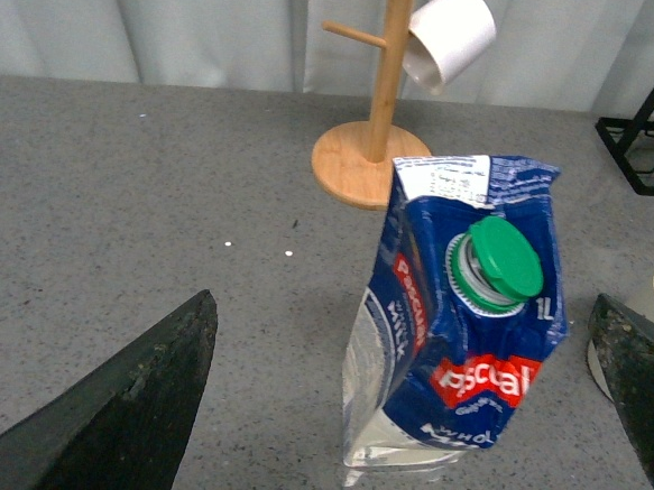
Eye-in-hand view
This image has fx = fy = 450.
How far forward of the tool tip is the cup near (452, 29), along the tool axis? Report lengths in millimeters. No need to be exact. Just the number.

323

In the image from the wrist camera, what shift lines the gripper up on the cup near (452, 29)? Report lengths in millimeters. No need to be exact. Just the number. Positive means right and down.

69, -24

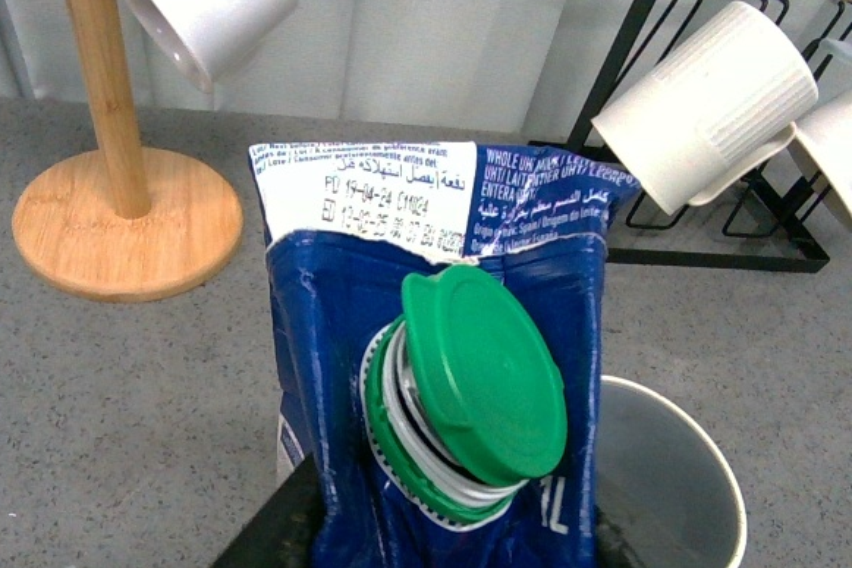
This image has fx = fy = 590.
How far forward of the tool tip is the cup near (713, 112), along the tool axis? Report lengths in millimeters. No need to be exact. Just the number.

274

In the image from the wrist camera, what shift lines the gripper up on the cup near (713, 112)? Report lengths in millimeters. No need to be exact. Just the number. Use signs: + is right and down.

177, -24

